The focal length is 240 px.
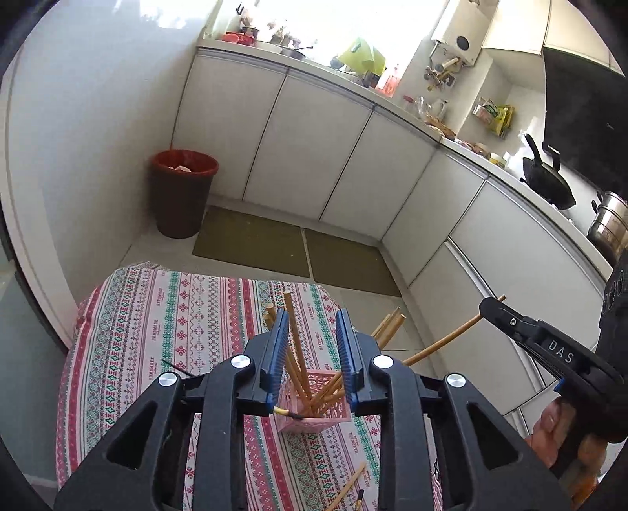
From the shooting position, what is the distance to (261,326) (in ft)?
1.425

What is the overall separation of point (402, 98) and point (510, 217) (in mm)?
1158

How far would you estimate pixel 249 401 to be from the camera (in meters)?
0.065

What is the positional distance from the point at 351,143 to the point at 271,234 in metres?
0.567

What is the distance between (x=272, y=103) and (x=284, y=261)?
0.678 metres

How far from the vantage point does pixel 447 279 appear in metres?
0.889

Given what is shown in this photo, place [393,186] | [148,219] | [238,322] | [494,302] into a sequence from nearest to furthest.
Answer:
1. [494,302]
2. [238,322]
3. [148,219]
4. [393,186]

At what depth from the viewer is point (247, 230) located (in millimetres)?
1094

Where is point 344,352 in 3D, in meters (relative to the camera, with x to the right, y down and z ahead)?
(0.012, 0.037, 0.090)

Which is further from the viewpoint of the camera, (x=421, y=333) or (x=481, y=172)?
(x=421, y=333)

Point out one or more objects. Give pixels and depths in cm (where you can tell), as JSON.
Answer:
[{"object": "red waste bin", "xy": [181, 192], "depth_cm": 74.3}, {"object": "patterned tablecloth", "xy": [165, 314], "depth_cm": 36.4}, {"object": "dark-tipped chopstick", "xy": [286, 412]}, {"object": "pink lattice holder", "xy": [318, 416]}]

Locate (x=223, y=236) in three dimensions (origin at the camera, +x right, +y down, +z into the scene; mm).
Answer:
(-392, -87, 993)

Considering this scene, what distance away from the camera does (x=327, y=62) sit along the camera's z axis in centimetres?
116.4

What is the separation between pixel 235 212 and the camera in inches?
45.90

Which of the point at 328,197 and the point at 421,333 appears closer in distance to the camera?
the point at 421,333

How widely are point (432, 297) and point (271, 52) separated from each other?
1.204 meters

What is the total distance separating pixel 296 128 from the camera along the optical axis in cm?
92.5

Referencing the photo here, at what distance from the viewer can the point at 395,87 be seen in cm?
127.0
